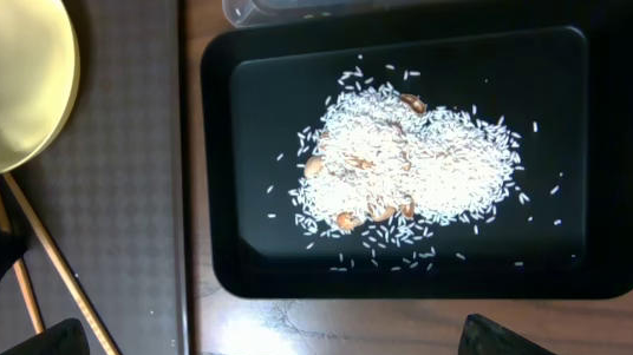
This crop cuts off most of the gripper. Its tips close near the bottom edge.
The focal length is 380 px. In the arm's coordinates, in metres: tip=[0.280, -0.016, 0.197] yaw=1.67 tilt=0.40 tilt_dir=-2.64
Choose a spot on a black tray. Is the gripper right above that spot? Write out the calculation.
Black tray: at (537, 58)
Going straight down, the gripper lands at: (311, 240)
Error right in the image ~ 0.152 m
Error up in the image ~ 0.129 m
Image right, in the arm's axes = (cos(yaw), sin(yaw)) = (cos(1.67), sin(1.67)) = (-0.099, 0.995)
Image up, in the arm's axes = (-sin(yaw), cos(yaw)) = (-0.995, -0.099)
Move = error right * image right + error up * image up = 0.152 * (-0.099, 0.995) + 0.129 * (-0.995, -0.099) = (-0.143, 0.138) m
Goal = tip + move = (0.280, -0.016) + (-0.143, 0.138) = (0.137, 0.122) m
Distance to move = sqrt((-0.143)**2 + 0.138**2) = 0.199 m
Lined up (within 0.02 m)? 0.199 >= 0.02, so no
